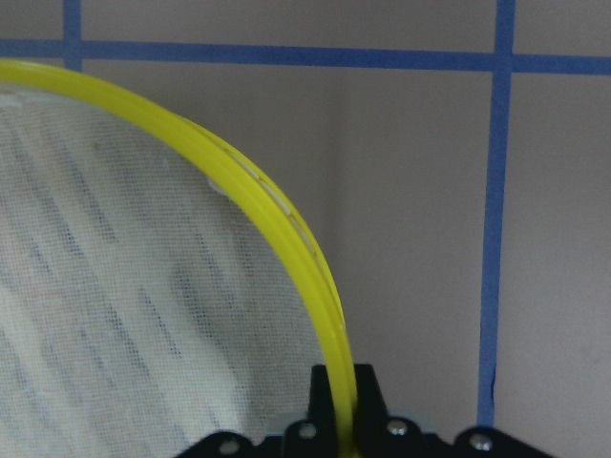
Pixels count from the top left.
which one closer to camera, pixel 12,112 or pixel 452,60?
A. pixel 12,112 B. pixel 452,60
A
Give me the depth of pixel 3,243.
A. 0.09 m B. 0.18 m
B
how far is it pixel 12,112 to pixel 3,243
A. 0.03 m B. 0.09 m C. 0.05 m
C
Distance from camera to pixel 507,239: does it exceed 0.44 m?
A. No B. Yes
A
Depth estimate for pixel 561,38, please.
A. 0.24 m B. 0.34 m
A
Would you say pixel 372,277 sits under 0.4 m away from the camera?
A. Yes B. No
A
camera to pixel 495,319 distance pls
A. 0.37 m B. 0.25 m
B
